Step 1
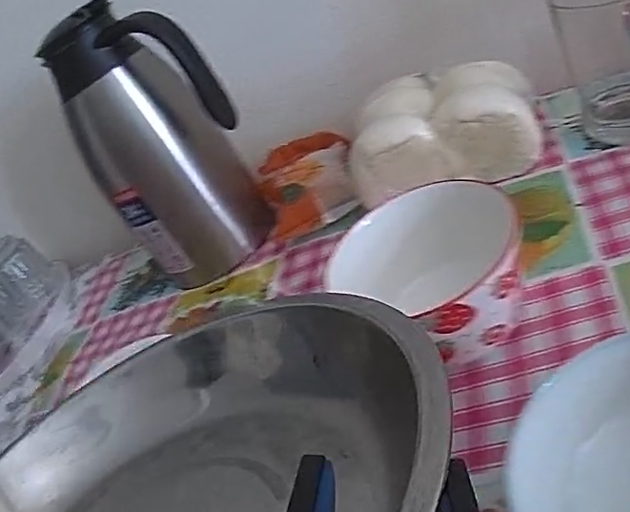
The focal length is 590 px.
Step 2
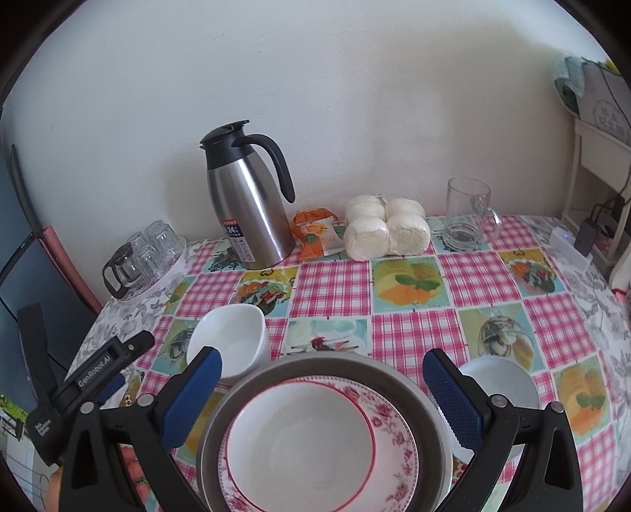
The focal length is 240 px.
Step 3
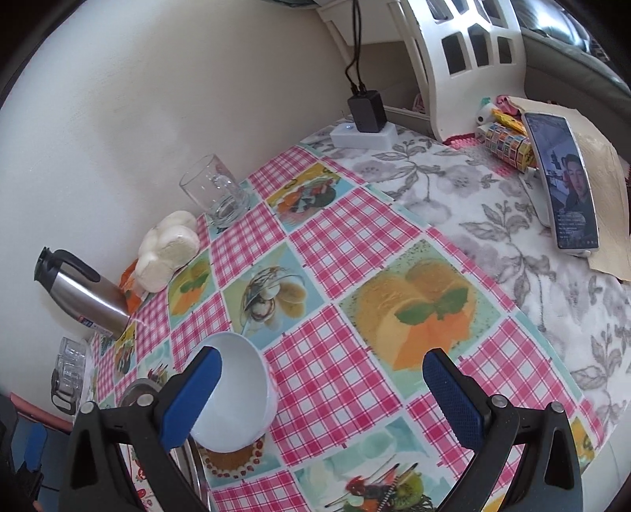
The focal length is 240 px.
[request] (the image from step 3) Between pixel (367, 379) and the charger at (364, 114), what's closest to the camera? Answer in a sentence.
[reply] Weighing pixel (367, 379) against the charger at (364, 114) for camera distance, the nearer is pixel (367, 379).
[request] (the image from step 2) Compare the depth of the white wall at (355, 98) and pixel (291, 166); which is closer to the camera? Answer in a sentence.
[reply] Of the white wall at (355, 98) and pixel (291, 166), the shallower in depth is the white wall at (355, 98).
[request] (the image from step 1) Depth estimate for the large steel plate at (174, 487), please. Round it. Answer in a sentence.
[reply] The camera is separated from the large steel plate at (174, 487) by 19 cm.
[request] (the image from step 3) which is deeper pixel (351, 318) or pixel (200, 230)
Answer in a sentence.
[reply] Between pixel (200, 230) and pixel (351, 318), the one that lies farther from the camera is pixel (200, 230).
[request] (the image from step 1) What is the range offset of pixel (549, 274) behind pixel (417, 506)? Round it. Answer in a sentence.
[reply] Pixel (549, 274) is more remote from the camera than pixel (417, 506) by 23 cm.
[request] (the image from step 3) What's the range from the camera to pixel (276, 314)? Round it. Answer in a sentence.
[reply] Pixel (276, 314) appears at a camera distance of 27 cm.
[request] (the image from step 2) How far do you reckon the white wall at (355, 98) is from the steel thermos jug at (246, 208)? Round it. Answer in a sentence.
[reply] As the crow flies, the white wall at (355, 98) to the steel thermos jug at (246, 208) is 30 cm.
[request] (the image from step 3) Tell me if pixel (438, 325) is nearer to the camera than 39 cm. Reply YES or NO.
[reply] YES
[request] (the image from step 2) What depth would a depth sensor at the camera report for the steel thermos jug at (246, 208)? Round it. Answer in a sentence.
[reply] The picture puts the steel thermos jug at (246, 208) at a depth of 39 cm.
